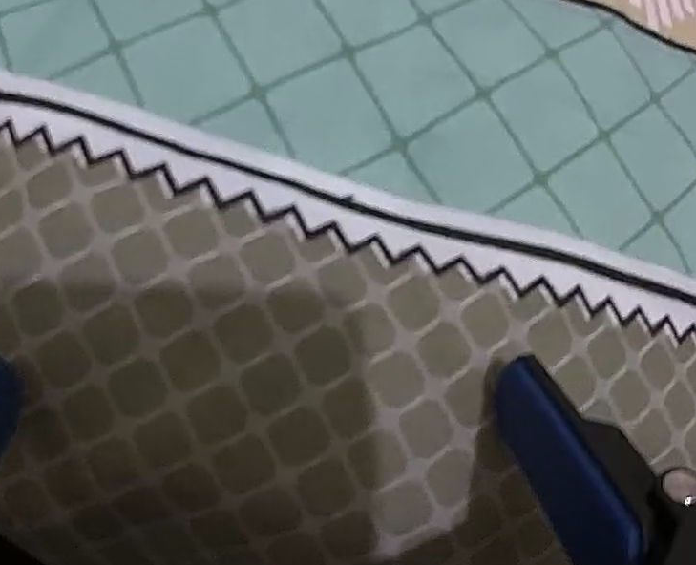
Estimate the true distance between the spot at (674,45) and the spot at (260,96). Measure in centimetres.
Best guess: 13.1 cm.

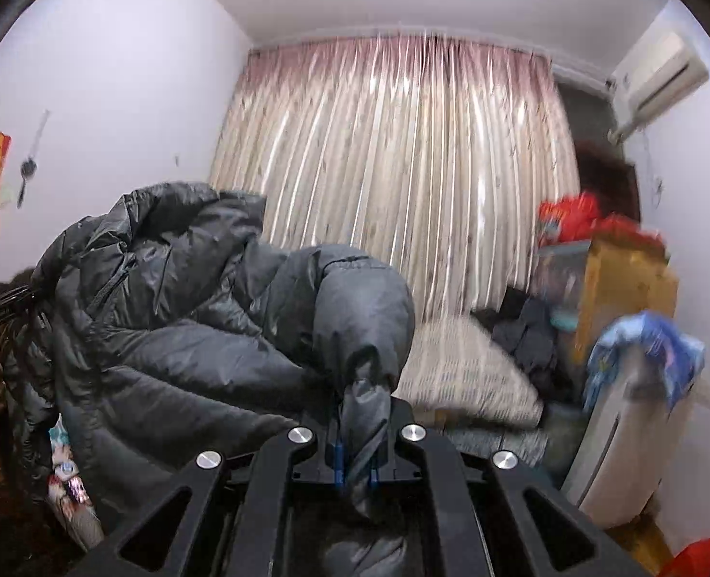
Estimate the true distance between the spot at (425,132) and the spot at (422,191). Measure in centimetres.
Best guess: 31.8 cm.

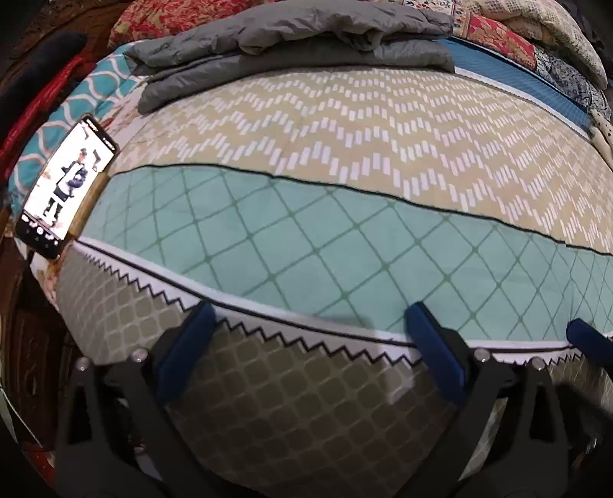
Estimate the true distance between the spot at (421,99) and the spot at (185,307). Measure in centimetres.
Best guess: 26.4 cm.

